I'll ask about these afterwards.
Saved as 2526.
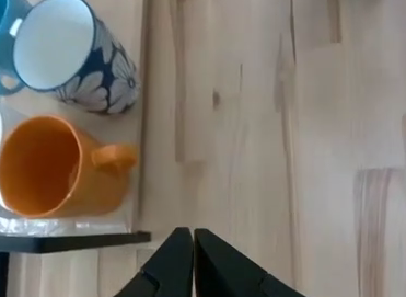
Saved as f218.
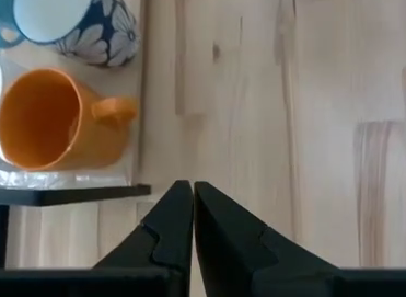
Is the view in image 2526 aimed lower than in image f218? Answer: no
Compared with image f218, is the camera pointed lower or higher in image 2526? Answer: higher
